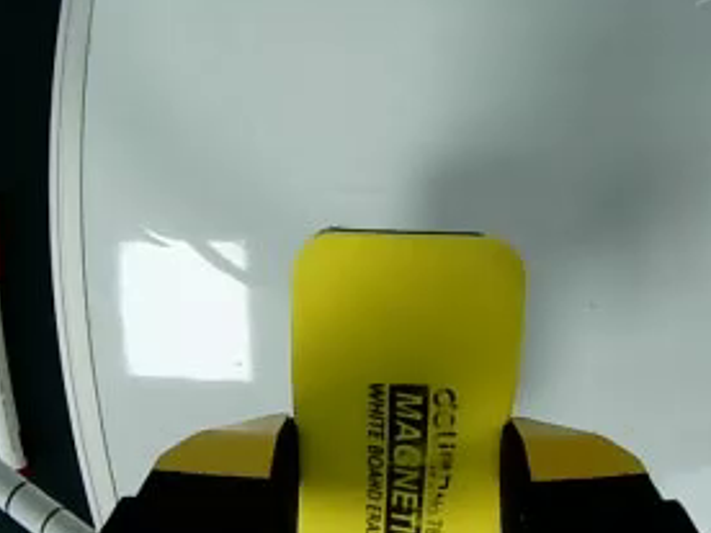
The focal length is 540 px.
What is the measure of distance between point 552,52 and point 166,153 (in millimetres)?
166

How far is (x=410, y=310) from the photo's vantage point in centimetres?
10.2

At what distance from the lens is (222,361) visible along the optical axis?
0.223 metres

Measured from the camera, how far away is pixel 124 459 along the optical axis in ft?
0.765

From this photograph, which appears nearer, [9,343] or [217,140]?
[217,140]

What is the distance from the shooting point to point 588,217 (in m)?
0.211

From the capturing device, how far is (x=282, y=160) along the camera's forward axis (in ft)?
0.690

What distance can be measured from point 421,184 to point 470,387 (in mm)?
121

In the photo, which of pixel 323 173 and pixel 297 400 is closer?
pixel 297 400

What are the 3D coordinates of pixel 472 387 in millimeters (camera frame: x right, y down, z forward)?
(22, 24, 103)

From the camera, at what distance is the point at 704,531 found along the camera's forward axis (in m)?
0.235

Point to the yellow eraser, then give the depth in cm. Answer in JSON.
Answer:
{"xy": [400, 423], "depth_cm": 10.4}

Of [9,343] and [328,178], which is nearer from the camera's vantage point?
[328,178]

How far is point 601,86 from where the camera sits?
202mm

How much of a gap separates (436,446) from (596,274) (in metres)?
0.142

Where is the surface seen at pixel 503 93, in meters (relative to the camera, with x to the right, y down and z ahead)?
(0.059, -0.069, 0.204)

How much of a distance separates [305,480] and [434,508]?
27 millimetres

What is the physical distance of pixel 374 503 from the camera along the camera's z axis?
0.107 m
